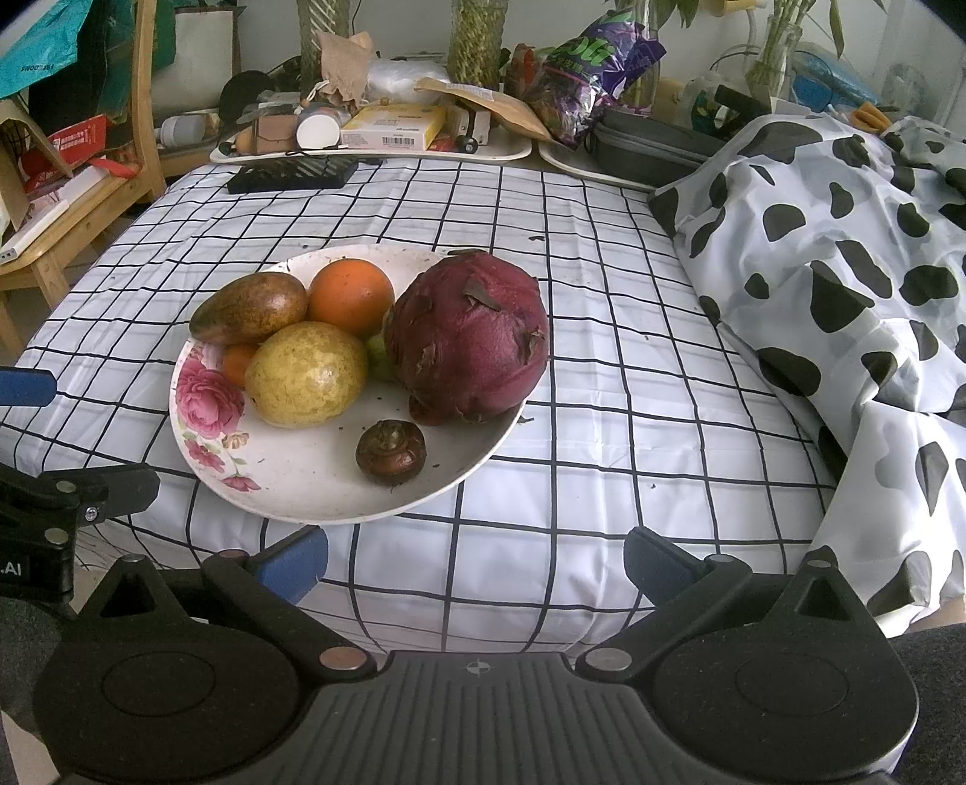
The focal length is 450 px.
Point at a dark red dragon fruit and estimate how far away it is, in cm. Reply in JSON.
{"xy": [468, 339], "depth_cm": 17.2}
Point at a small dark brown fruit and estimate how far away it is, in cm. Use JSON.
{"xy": [391, 451], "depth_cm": 20.3}
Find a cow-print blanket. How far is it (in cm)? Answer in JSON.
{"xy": [846, 242], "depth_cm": 29.6}
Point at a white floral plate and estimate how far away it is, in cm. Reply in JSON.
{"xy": [302, 483], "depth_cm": 21.0}
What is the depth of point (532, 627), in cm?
20.0
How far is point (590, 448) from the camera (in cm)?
24.3
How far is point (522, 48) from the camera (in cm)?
70.6
